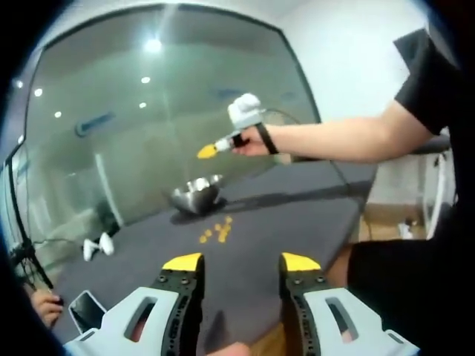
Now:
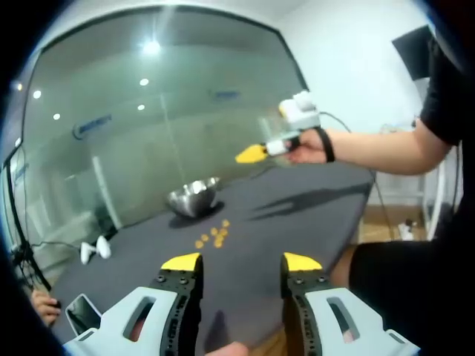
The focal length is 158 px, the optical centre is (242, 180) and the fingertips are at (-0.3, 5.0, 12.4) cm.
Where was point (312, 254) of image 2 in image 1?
[311, 253]
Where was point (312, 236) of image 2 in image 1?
[311, 233]
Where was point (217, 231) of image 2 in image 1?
[220, 226]
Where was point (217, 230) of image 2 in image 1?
[221, 225]
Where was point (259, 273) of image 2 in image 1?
[259, 271]
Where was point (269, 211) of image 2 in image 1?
[270, 208]
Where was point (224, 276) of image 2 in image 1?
[227, 271]
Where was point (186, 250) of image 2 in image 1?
[189, 246]
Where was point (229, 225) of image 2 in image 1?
[232, 222]
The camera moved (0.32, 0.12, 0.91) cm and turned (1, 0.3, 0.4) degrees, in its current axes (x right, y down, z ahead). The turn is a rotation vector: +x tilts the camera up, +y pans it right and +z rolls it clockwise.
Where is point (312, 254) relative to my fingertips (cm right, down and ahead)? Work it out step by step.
Match in image 1: (311, 253)
Lens distortion: too large to triangulate
Depth ≈ 18.5 cm
Right of the camera ≈ 9.8 cm
Down from the camera ≈ 10.1 cm
From the fingertips = (right, down, depth) − fingertips = (9.8, 10.1, 18.5) − (-0.3, 5.0, 12.4) = (10.1, 5.1, 6.1) cm
Between the fingers? no
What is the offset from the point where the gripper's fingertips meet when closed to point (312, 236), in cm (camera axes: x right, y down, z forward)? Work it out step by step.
Match in image 1: (311, 233)
Lens distortion: too large to triangulate
Depth ≈ 22.2 cm
Right of the camera ≈ 11.1 cm
Down from the camera ≈ 8.9 cm
From the fingertips = (right, down, depth) − fingertips = (11.1, 8.9, 22.2) − (-0.3, 5.0, 12.4) = (11.4, 3.9, 9.8) cm
Between the fingers? no
